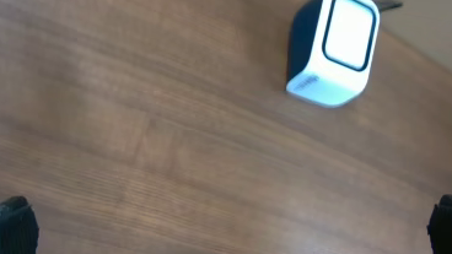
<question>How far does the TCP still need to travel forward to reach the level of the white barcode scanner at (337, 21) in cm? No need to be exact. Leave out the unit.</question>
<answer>37</answer>
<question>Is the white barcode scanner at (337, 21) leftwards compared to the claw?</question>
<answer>No.</answer>
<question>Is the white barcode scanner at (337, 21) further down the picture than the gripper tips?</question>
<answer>No.</answer>
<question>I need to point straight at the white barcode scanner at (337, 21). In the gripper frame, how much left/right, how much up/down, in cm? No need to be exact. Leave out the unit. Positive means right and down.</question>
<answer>[12, 7]</answer>
